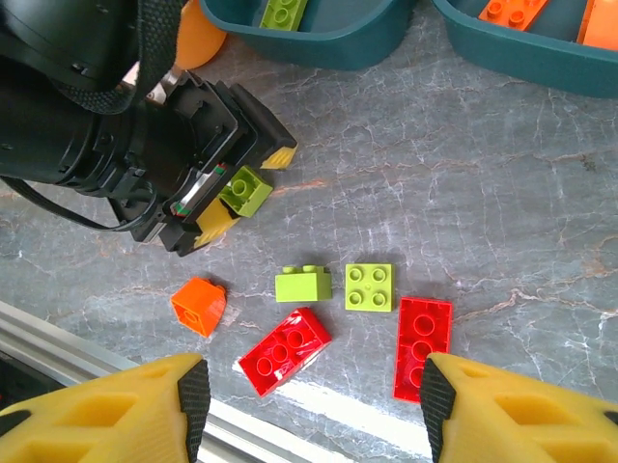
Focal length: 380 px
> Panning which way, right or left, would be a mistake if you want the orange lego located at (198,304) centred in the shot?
right
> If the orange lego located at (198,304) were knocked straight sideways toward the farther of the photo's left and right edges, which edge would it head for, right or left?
right
